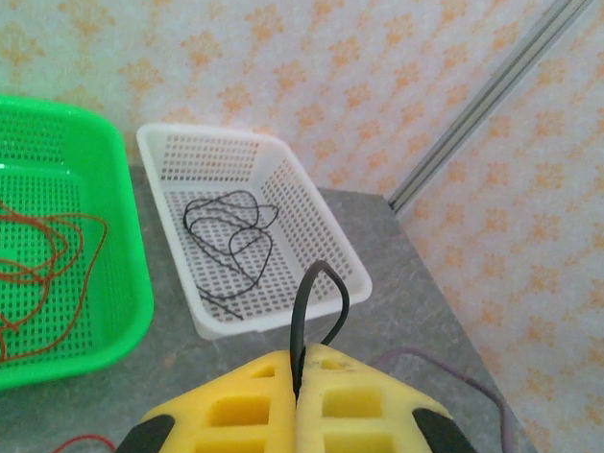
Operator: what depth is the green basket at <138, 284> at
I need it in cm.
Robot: Around 38.8 centimetres.
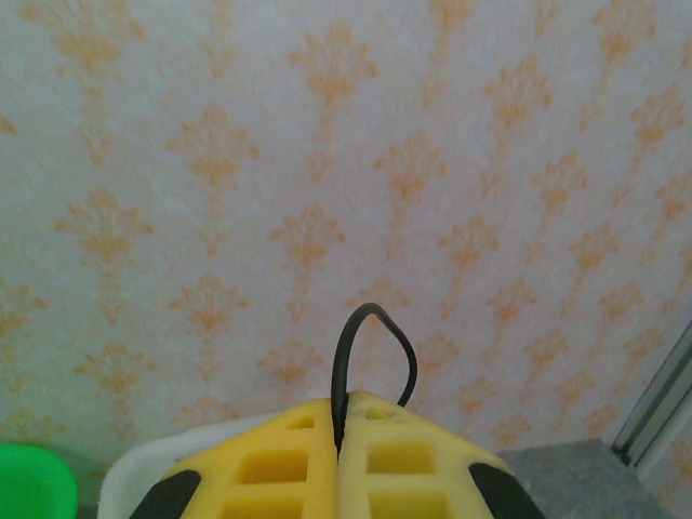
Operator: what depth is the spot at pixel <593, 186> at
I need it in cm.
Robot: Around 37.3 centimetres.
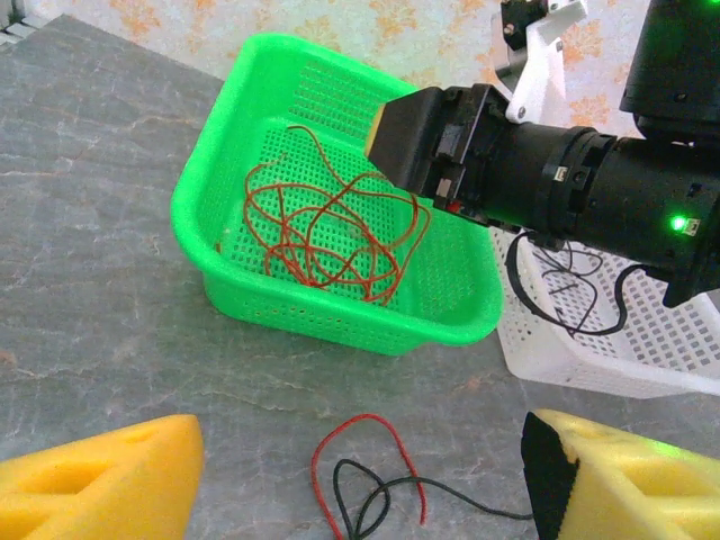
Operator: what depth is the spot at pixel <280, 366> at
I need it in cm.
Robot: Around 35.8 centimetres.
